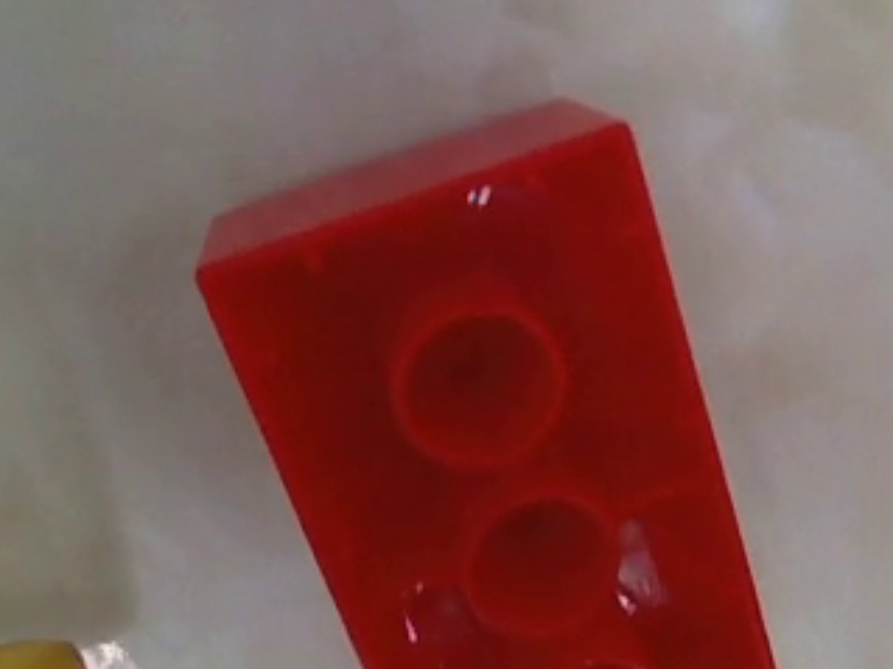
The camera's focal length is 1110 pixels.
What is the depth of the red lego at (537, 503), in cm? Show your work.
Real size ≈ 3.1 cm
Edges: (329, 587), (712, 434)
Size in the image = √((712 - 329)² + (587 - 434)²) = 412 px
Distance from the camera = focal length × real size / size in the image = 1110 × 3.1 / 412 = 8.4 cm
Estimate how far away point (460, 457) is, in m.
0.082
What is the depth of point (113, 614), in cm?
10.2
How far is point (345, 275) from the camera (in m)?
0.077
